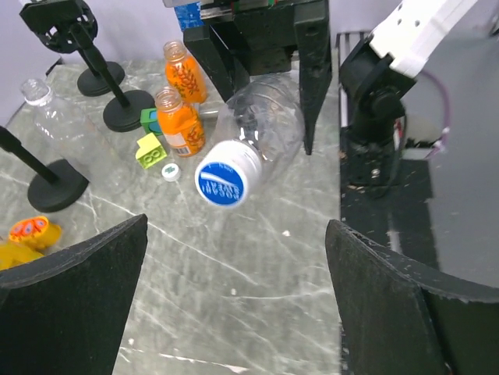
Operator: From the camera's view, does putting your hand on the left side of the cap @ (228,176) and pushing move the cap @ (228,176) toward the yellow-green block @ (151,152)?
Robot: no
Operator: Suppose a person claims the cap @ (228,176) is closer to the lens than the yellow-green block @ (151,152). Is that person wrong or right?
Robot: right
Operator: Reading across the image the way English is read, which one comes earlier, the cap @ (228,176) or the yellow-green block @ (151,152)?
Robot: the yellow-green block
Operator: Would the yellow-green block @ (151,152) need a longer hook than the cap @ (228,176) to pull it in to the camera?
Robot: yes
